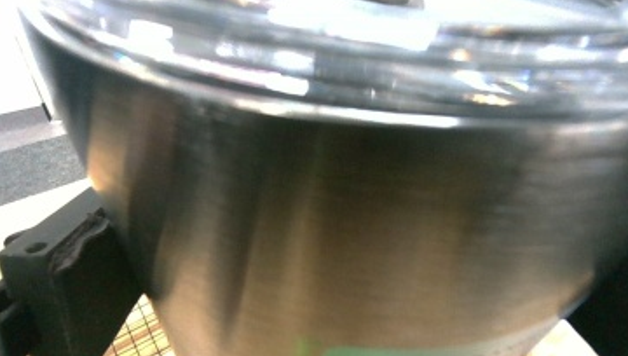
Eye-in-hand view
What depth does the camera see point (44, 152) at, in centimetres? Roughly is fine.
I'd estimate 136 centimetres.

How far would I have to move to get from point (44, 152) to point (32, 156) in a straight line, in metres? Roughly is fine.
It's about 0.04 metres.

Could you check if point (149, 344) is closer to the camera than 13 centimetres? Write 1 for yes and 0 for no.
0

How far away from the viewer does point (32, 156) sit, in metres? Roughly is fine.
About 1.34 metres.

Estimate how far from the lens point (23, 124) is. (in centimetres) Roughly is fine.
Estimated at 147 centimetres.

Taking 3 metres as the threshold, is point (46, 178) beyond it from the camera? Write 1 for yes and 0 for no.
0

